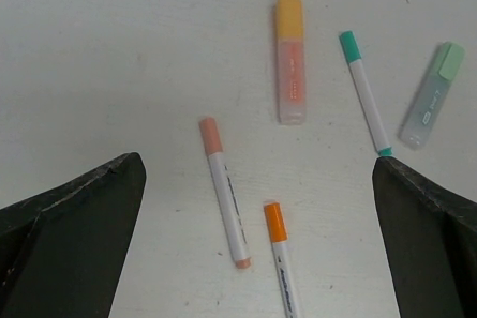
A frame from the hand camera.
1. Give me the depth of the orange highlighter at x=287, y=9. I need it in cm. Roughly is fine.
38 cm
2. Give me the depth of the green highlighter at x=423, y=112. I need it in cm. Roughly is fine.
39 cm
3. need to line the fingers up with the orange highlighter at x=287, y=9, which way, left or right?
right
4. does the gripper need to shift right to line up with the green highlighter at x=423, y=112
yep
